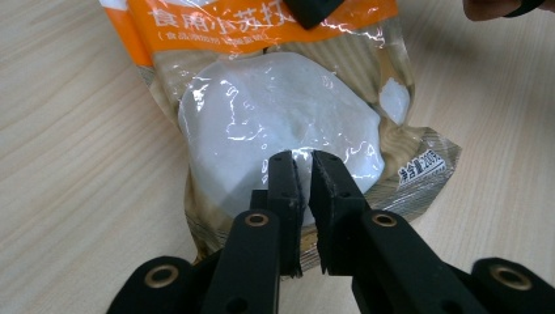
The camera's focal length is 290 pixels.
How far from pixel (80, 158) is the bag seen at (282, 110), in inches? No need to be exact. About 4 inches
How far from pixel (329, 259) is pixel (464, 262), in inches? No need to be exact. About 4 inches
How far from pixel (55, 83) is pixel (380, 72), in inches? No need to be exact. About 7 inches
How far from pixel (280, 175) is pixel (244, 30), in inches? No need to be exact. About 4 inches
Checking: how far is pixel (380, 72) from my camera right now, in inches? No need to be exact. About 6 inches
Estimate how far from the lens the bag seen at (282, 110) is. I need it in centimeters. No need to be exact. About 11 centimeters
